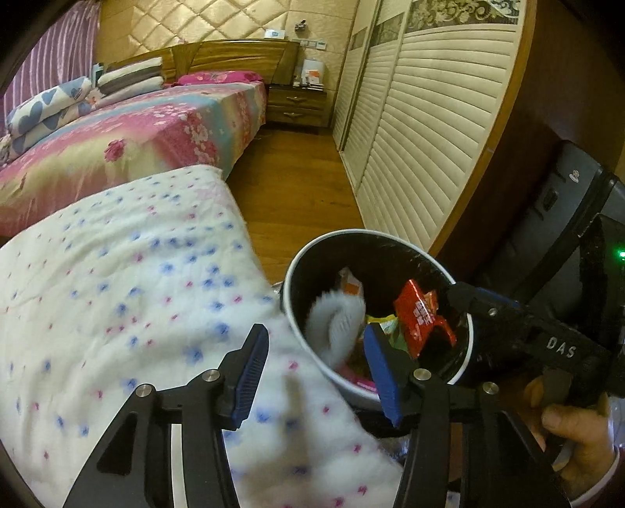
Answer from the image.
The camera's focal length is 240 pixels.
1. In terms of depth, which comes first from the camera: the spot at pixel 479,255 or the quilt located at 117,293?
quilt located at 117,293
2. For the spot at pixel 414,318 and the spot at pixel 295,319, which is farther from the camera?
spot at pixel 414,318
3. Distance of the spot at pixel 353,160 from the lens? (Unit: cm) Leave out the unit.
142
